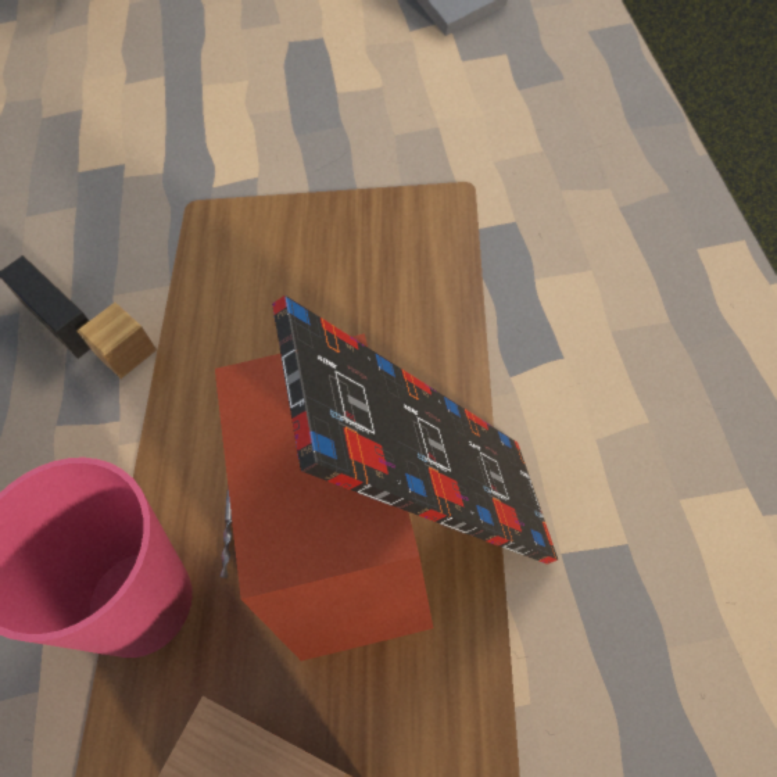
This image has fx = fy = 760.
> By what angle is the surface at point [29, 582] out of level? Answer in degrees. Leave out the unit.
82
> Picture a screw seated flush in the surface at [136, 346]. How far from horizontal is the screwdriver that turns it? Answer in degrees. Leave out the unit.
0
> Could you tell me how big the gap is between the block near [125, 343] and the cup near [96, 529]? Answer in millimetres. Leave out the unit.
119
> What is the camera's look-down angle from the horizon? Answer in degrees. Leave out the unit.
59
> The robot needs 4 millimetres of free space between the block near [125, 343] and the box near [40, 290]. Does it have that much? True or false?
True.
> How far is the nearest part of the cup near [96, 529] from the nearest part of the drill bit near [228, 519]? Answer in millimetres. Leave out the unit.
16
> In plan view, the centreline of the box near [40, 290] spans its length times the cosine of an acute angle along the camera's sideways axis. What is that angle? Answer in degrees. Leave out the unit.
44
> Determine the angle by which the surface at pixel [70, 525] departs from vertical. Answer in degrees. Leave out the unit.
8
